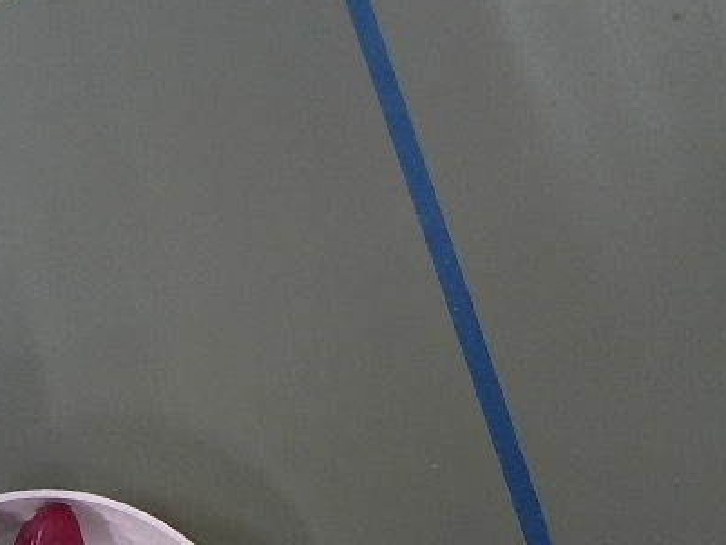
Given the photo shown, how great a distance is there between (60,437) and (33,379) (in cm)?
2.9

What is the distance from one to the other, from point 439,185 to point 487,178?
2.0cm

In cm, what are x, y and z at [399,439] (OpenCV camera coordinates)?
(1.5, 7.0, 35.0)

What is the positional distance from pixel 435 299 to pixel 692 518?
134 mm

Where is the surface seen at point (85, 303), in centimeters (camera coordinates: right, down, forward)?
(-12.5, 1.4, 37.4)

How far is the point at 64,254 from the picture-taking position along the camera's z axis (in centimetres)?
37.7

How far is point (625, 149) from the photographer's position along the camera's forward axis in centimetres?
35.4

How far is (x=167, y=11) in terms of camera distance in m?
0.38

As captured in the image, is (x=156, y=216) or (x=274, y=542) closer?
(x=274, y=542)

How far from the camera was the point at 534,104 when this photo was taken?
0.36 m

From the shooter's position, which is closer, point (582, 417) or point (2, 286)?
point (582, 417)

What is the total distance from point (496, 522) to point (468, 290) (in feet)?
0.32

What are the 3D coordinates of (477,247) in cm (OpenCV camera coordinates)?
(4.8, -1.0, 35.6)

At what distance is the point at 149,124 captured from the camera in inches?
14.94

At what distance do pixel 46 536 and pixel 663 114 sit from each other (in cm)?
30.7

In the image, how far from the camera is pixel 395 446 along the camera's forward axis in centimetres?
35.0

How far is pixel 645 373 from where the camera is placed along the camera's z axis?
1.124 ft

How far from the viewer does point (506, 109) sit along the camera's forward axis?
1.186 feet

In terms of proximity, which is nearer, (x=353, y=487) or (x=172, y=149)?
(x=353, y=487)

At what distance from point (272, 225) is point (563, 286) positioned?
0.414 ft

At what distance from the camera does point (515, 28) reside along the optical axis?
0.36 m
